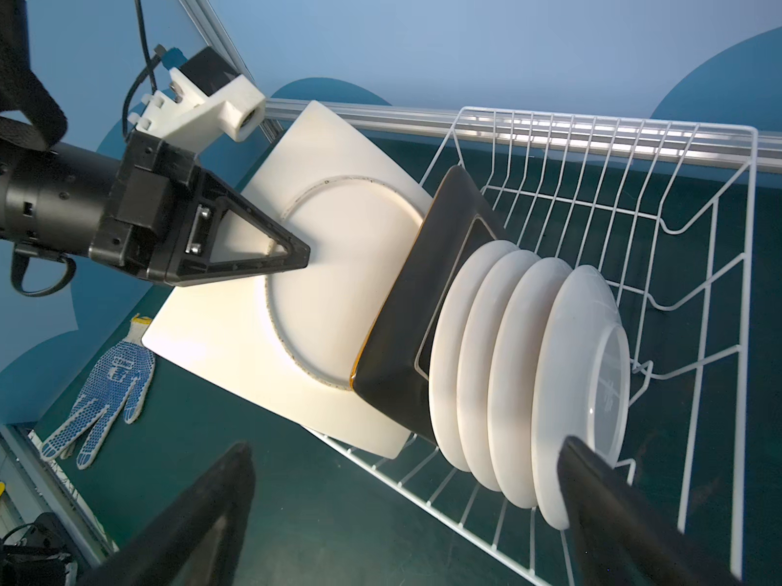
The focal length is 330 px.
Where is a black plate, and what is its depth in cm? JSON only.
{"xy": [462, 224], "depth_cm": 27.5}
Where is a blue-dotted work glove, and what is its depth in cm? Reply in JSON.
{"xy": [120, 375], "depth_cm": 53.5}
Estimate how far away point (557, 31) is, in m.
0.42
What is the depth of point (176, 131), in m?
0.20
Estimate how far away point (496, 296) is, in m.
0.25
